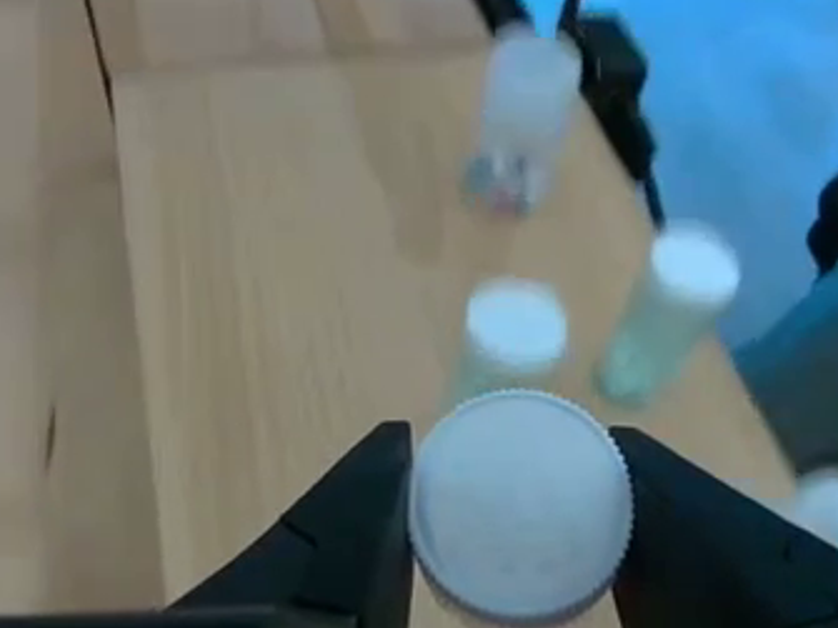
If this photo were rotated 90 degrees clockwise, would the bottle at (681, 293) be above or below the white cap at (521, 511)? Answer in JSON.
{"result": "below"}
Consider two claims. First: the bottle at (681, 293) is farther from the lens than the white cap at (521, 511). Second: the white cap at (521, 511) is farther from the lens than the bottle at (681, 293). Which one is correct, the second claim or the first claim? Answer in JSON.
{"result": "the first claim"}
